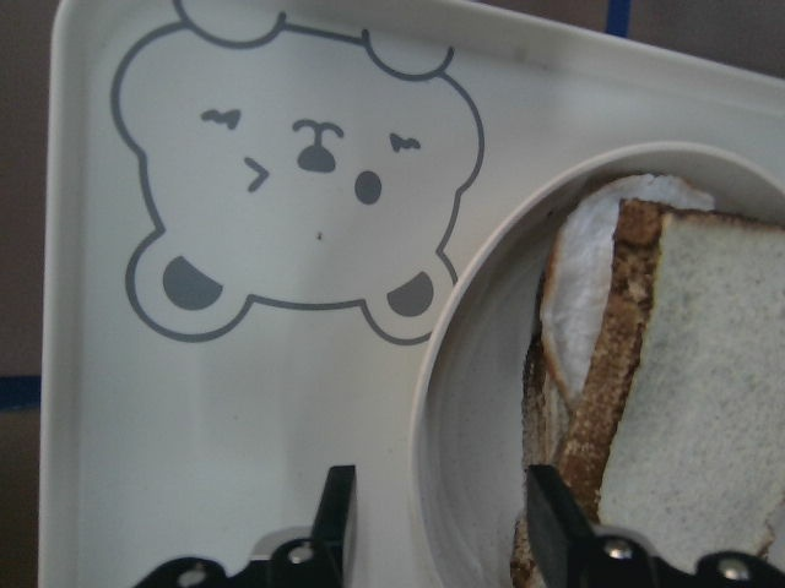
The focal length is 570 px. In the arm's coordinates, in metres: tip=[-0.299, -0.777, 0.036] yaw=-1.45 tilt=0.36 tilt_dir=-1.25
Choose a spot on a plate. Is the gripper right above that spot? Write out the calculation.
Plate: at (467, 429)
Spot straight below the gripper: (394, 459)
Gap right in the image ≈ 0.028 m
Gap up in the image ≈ 0.007 m
Image right, in the arm's axes = (cos(yaw), sin(yaw)) = (cos(-1.45), sin(-1.45)) = (0.121, -0.993)
Image up, in the arm's axes = (-sin(yaw), cos(yaw)) = (0.993, 0.121)
Move = gap right × image right + gap up × image up = 0.028 × (0.121, -0.993) + 0.007 × (0.993, 0.121) = (0.010, -0.027) m
Target = tip + move = (-0.299, -0.777) + (0.010, -0.027) = (-0.289, -0.804) m
Distance to move = √(0.010² + (-0.027)²) = 0.029 m
Lined up (within 0.02 m)? 0.029 ≥ 0.02, so no
